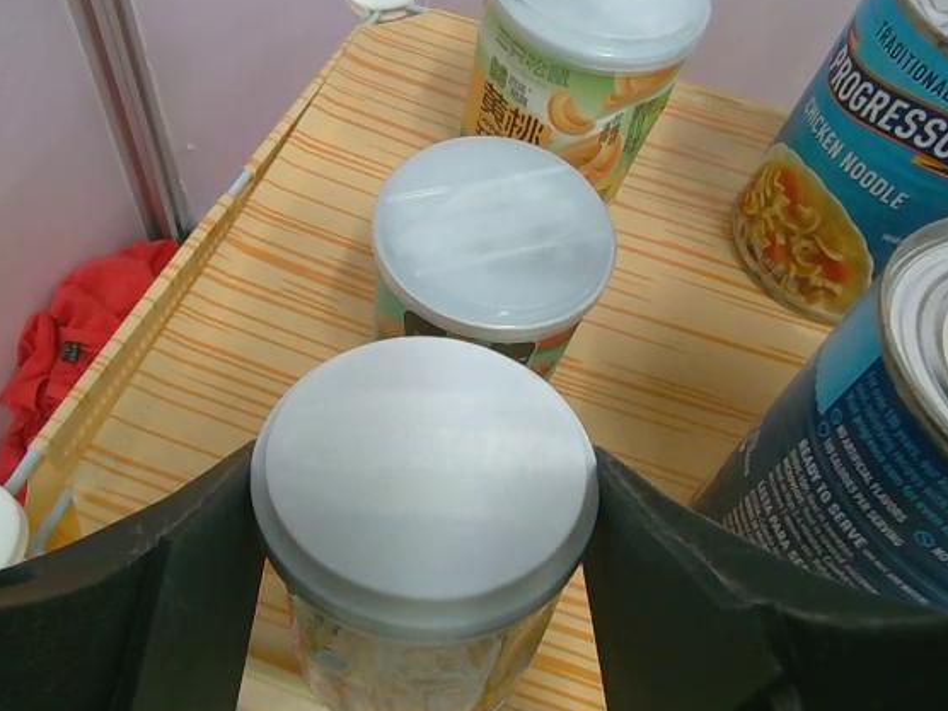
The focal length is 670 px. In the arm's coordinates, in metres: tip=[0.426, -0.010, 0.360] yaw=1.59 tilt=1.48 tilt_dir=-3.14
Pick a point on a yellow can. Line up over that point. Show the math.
Yellow can: pixel (587, 41)
Going straight down, the gripper lands at: (421, 462)
Error right in the picture ≈ 0.048 m
Error up in the picture ≈ 0.134 m
Picture right, in the arm's axes = (cos(yaw), sin(yaw)) = (cos(1.59), sin(1.59)) = (-0.019, 1.000)
Picture up, in the arm's axes = (-sin(yaw), cos(yaw)) = (-1.000, -0.019)
Move = error right × picture right + error up × picture up = 0.048 × (-0.019, 1.000) + 0.134 × (-1.000, -0.019) = (-0.135, 0.045) m
Goal = tip + move = (0.426, -0.010) + (-0.135, 0.045) = (0.291, 0.035) m
Length of the move = √((-0.135)² + 0.045²) = 0.142 m
Lined up before moving (within 0.02 m)? 0.142 ≥ 0.02, so no
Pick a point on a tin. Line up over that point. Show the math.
Tin: pixel (851, 481)
Going straight down, the gripper lands at: (421, 462)
Error right in the picture ≈ 0.082 m
Error up in the picture ≈ -0.014 m
Picture right, in the arm's axes = (cos(yaw), sin(yaw)) = (cos(1.59), sin(1.59)) = (-0.019, 1.000)
Picture up, in the arm's axes = (-sin(yaw), cos(yaw)) = (-1.000, -0.019)
Move = error right × picture right + error up × picture up = 0.082 × (-0.019, 1.000) + (-0.014) × (-1.000, -0.019) = (0.012, 0.082) m
Goal = tip + move = (0.426, -0.010) + (0.012, 0.082) = (0.438, 0.072) m
Length of the move = √(0.012² + 0.082²) = 0.083 m
Lined up before moving (within 0.02 m)? 0.083 ≥ 0.02, so no
